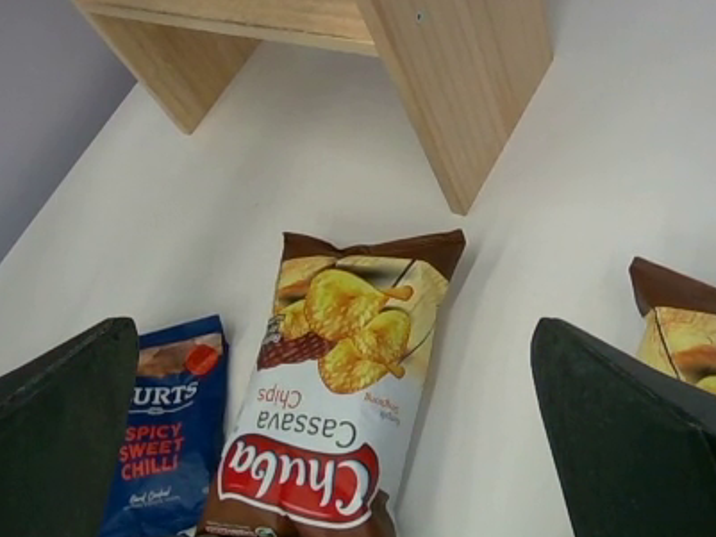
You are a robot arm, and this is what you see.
In a straight line, how far is the bag at 309,475 from the fingertips?
A) 59.3 centimeters B) 37.4 centimeters C) 94.0 centimeters D) 149.0 centimeters
B) 37.4 centimeters
